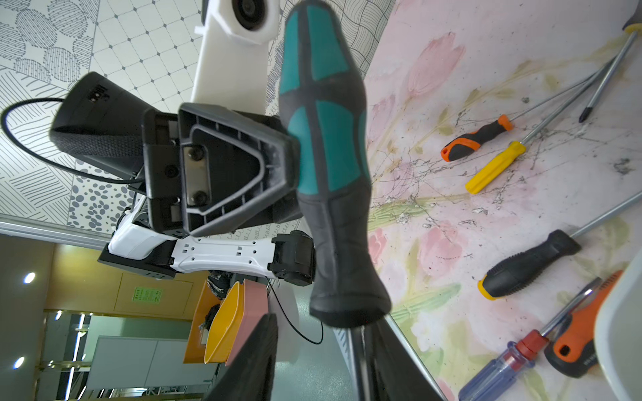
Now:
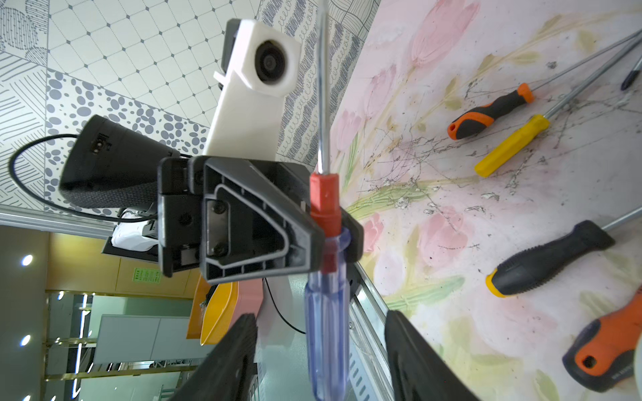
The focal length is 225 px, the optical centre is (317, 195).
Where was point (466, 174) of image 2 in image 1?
[459, 191]
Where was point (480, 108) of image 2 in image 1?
[468, 135]
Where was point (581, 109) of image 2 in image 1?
[550, 137]
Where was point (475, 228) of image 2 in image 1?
[468, 239]
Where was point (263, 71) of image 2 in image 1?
moved
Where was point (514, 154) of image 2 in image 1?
[498, 174]
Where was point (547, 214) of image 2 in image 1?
[527, 226]
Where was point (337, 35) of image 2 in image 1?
hidden
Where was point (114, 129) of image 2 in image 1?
moved
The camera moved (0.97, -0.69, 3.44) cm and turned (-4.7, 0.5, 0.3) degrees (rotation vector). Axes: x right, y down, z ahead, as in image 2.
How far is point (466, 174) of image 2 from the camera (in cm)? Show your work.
Same point in image 1: (459, 191)
Lens distortion: small
With the camera's turn undone = (459, 191) rotated by (4.7, -0.5, -0.3) degrees = (457, 172)
Disparity in x = 457 − 466 = -9 px, too small to triangulate
Estimated depth ≈ 26.9 cm
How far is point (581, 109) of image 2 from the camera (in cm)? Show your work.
Same point in image 1: (550, 137)
Lens distortion: small
With the camera's turn undone = (550, 137) rotated by (4.7, -0.5, -0.3) degrees = (551, 116)
Disparity in x = 551 − 581 = -30 px
Pixels from centre = 551 − 317 = 234 px
Depth = (focal length × move right − pixels from centre × move ahead) / disparity = (225 × 0.97 − 234 × 3.44) / (-30) = (218.25 − 804.96) / (-30) = -586.71 / (-30) = 19.6 cm
